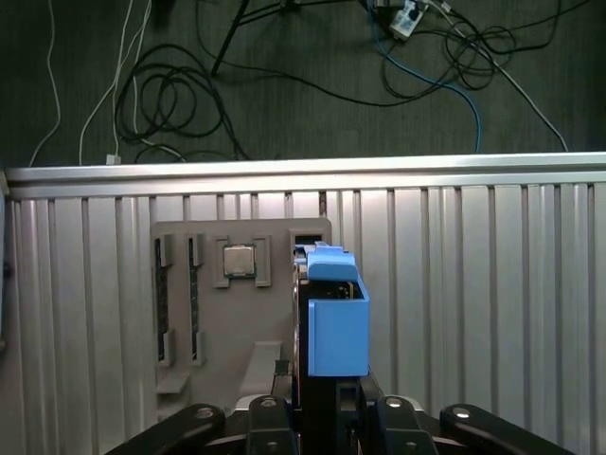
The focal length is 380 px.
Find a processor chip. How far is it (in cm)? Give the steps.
Position in the image: (239, 261)
Opposite edges: (239, 245), (239, 277)
Span in the image = 277 - 245 = 32 px
True span ≈ 3.6 cm
Distance = focal length · true span / span in the image = 380 · 3.6 / 32 = 42.8 cm
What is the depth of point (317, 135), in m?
1.285
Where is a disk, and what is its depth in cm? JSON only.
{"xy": [336, 318], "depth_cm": 11.4}
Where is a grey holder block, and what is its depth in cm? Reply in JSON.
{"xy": [204, 295], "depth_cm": 43.2}
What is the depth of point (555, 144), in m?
1.288
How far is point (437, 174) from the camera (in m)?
0.440
